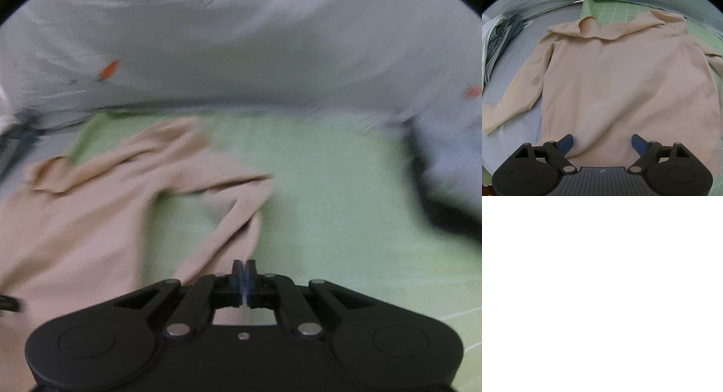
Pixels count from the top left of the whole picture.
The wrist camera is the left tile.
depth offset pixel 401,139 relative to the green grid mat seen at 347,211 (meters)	0.13
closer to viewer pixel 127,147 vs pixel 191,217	pixel 191,217
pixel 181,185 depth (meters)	0.26
